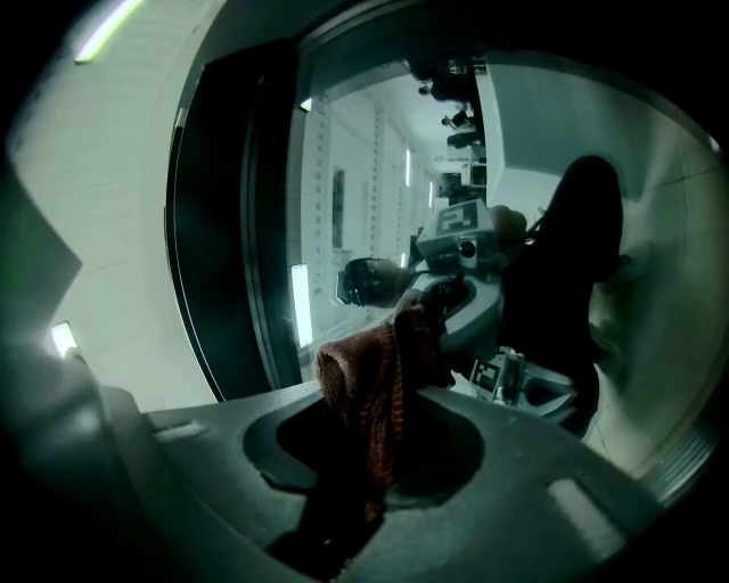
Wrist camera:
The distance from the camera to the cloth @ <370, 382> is 83 mm.
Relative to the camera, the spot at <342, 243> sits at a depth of 3007 mm.
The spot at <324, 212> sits 2692 mm from the camera.
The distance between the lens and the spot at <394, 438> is 75 mm.
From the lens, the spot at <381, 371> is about 85 mm away.
